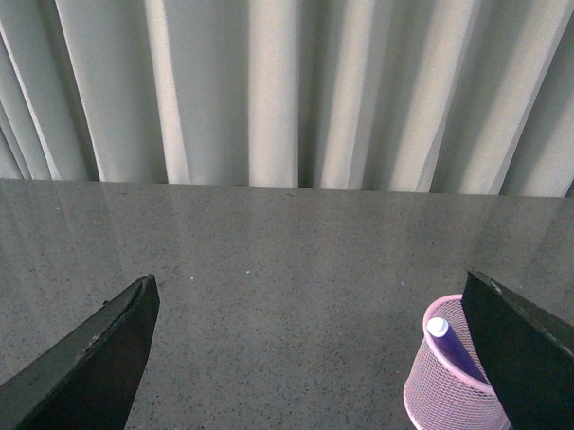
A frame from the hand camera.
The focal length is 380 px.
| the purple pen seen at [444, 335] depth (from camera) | 26.5 cm |
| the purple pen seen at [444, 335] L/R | right |
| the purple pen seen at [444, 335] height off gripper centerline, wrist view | 14.1 cm down |
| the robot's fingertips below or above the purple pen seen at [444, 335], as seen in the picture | above |
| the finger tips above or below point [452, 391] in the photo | above |
